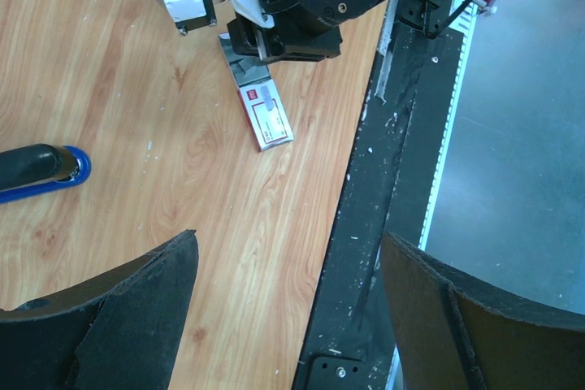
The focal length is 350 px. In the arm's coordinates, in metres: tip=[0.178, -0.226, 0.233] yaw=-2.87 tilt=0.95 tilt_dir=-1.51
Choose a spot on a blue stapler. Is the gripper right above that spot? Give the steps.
Blue stapler: pixel (15, 174)
Where the gripper would land: (226, 221)
Error right in the image ≈ -0.164 m
Error up in the image ≈ 0.036 m
Image right, in the arm's axes = (cos(yaw), sin(yaw)) = (cos(-2.87), sin(-2.87)) = (-0.963, -0.268)
Image up, in the arm's axes = (-sin(yaw), cos(yaw)) = (0.268, -0.963)
Move = error right × image right + error up × image up = -0.164 × (-0.963, -0.268) + 0.036 × (0.268, -0.963) = (0.168, 0.009) m
Goal = tip + move = (0.178, -0.226) + (0.168, 0.009) = (0.346, -0.217) m
Length of the move = √(0.168² + 0.009²) = 0.168 m
Lined up (within 0.02 m)? 0.168 ≥ 0.02, so no
